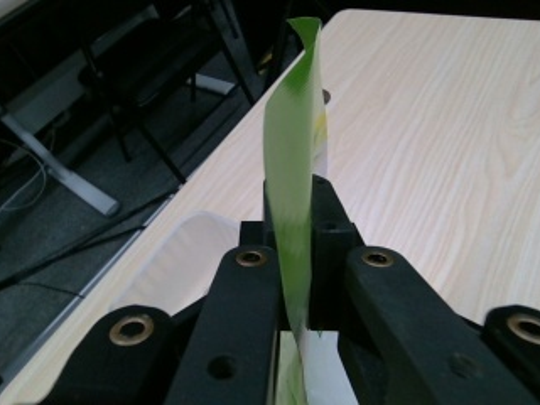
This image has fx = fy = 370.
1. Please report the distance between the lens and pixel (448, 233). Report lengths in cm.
approx. 37.0 centimeters
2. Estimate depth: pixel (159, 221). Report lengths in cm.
approx. 47.9 centimeters
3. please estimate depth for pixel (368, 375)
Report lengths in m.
approx. 0.069 meters
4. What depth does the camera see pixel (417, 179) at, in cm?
approx. 41.7 centimeters
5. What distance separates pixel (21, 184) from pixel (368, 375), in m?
approx. 2.067 meters
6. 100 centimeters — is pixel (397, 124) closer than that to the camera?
yes
